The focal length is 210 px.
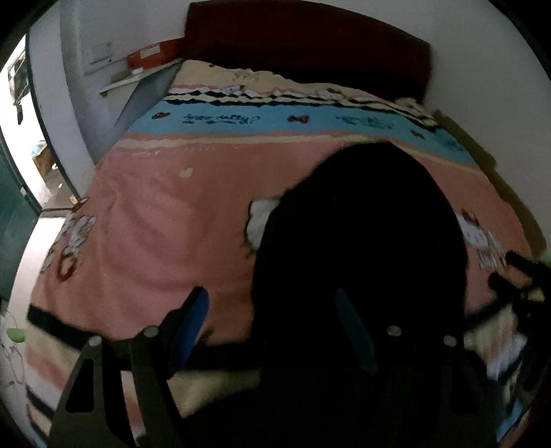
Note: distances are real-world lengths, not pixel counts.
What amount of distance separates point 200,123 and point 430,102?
137.8 centimetres

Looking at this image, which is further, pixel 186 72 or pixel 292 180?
pixel 186 72

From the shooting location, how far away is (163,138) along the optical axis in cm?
51.6

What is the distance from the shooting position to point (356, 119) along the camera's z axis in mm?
671

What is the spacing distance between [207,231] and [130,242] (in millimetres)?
135

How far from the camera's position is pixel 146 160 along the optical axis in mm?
438

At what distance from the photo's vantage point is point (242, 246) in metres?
0.309

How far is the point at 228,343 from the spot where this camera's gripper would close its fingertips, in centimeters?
12.7

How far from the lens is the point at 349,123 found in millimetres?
642

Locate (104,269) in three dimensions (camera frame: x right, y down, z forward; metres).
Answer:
(-0.264, 0.058, 0.250)

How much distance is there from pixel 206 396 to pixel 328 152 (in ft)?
1.785

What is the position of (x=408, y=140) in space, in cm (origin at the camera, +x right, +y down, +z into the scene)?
(53.4, -36.1, 64.8)

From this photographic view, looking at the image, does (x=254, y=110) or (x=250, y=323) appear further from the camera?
(x=254, y=110)

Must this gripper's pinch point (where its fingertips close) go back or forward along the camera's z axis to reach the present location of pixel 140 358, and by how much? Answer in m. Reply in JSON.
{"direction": "back", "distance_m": 0.075}

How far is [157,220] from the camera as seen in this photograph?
1.057 feet

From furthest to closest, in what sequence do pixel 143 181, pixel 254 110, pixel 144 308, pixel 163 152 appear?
pixel 254 110 > pixel 163 152 > pixel 143 181 > pixel 144 308

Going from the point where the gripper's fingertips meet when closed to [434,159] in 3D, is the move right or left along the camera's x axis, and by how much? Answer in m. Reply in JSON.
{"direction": "right", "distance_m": 0.612}

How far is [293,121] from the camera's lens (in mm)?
616

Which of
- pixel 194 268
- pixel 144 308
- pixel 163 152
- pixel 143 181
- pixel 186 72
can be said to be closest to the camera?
pixel 144 308

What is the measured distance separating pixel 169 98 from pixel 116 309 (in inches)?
34.64

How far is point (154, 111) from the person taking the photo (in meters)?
0.646

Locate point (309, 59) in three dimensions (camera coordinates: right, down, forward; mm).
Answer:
(188, -894, 817)

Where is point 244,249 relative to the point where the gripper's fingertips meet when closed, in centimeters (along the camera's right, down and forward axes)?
(-4.1, -1.0, 17.5)

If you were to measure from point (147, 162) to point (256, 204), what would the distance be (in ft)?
1.005

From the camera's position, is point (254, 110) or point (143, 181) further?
point (254, 110)

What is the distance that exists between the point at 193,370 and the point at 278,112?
2.430 feet

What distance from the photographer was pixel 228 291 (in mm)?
260
